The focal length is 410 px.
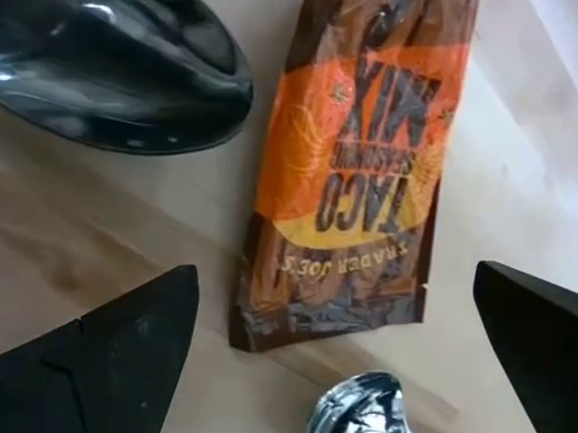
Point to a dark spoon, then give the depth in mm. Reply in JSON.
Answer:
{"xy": [95, 66], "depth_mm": 84}

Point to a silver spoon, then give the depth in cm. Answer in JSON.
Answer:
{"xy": [361, 409], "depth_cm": 13.7}

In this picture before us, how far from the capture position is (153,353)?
0.277 feet

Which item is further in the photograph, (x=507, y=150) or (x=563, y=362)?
(x=507, y=150)

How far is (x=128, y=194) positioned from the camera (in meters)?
0.112

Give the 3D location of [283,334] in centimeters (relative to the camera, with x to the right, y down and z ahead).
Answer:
(-0.1, 3.8, 13.3)

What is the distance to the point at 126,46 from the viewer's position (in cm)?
8.6

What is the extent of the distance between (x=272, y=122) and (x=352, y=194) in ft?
0.112

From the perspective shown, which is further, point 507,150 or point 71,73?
point 507,150

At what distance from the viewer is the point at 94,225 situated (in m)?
0.109

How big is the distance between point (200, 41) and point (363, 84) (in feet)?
0.148

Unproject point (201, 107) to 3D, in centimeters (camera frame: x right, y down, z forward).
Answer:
(-1.9, -2.4, 9.4)

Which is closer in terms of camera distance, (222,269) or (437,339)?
(222,269)

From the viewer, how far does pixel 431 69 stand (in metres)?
0.119

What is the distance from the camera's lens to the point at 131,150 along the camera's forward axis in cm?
9.3

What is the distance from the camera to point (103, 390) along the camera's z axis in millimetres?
69

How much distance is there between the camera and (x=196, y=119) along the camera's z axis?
0.094 meters

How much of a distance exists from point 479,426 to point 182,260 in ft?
0.538

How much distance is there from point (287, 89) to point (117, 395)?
0.079 meters
